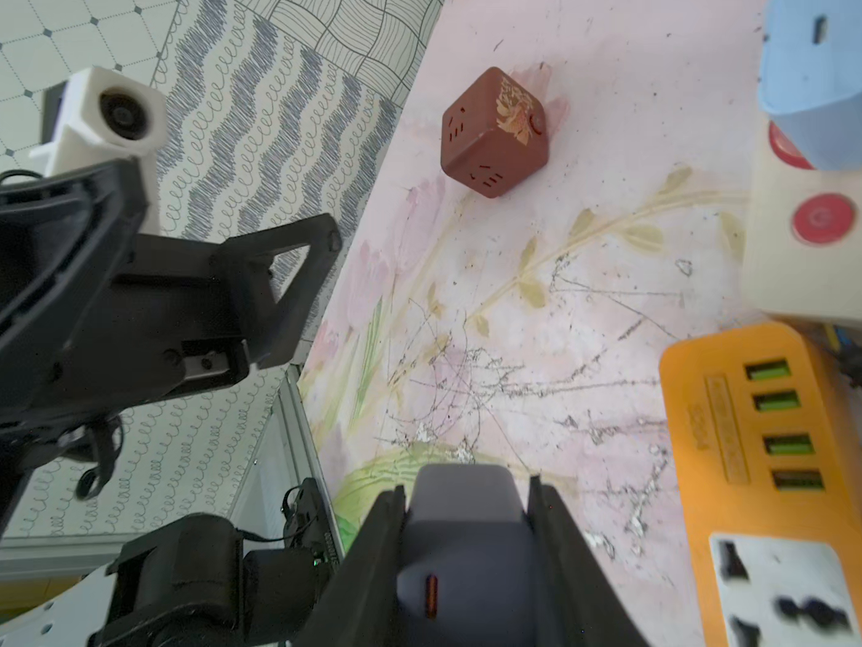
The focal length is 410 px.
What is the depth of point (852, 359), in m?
0.133
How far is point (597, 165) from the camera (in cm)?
26.0
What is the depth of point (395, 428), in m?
0.357
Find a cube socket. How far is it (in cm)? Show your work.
Pixel: (493, 125)
Opposite edges: (454, 179), (535, 97)
Span in the image = sqrt((535 - 454)^2 + (179 - 97)^2) = 115 px
Real span ≈ 8.0 cm
Distance from the camera = focal length * real span / span in the image = 410 * 8.0 / 115 = 28.5 cm
